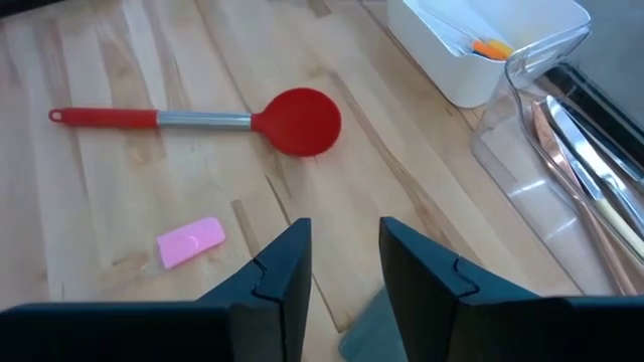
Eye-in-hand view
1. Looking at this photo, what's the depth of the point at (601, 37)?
14.6 inches
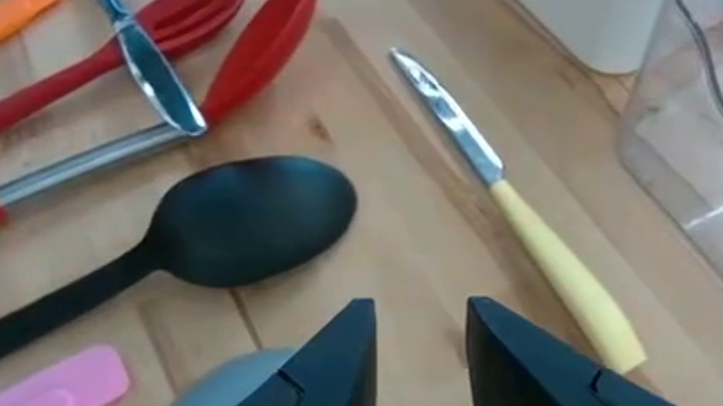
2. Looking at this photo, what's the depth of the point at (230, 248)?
10.9 inches
